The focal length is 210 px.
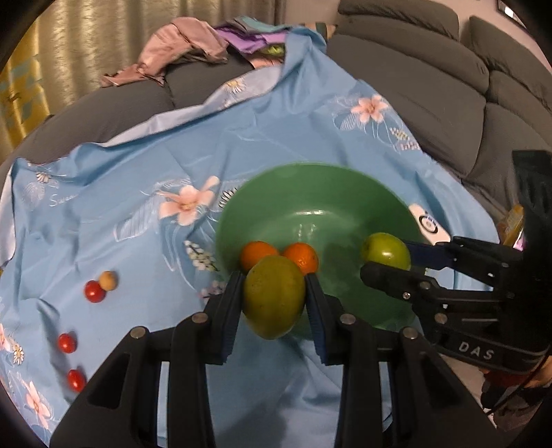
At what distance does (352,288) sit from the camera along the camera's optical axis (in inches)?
8.83

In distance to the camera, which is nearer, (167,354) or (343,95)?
(167,354)

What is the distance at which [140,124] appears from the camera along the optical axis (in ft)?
1.312

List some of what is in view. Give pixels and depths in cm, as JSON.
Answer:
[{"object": "yellowish-green fruit", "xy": [274, 298], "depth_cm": 9.6}, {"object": "blue cloth", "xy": [138, 165], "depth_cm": 38.2}]

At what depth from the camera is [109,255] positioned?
0.228m

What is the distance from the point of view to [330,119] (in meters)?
0.535

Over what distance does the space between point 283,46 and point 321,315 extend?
69.8 cm

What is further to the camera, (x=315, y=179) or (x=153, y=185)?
(x=153, y=185)

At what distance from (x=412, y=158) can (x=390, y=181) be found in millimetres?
127

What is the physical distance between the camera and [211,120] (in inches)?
19.35

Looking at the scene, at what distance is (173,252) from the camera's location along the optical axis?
0.242 metres

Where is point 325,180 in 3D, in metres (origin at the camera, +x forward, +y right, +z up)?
(0.265, 0.063, 0.058)

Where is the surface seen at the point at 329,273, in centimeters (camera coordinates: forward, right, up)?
(24.0, 6.2, -5.6)

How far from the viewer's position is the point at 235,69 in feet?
1.642

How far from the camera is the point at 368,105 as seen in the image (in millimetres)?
506

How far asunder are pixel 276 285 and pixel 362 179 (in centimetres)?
19.6

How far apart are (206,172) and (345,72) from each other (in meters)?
0.568

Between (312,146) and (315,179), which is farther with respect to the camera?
(312,146)
